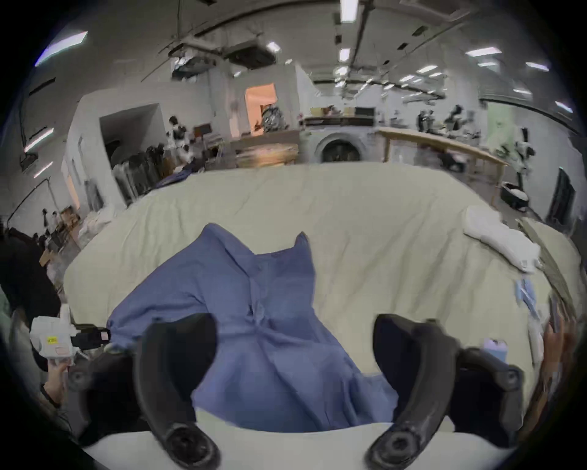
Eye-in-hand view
* **depth reading for the surface at (156, 226):** 0.52 m
* **farther from viewpoint the surface at (315, 225) vs the surface at (307, 180):** The surface at (307, 180)
* **camera-to-surface at (158, 148) distance:** 3.31 m
* **range to the surface at (392, 296):** 0.25 m
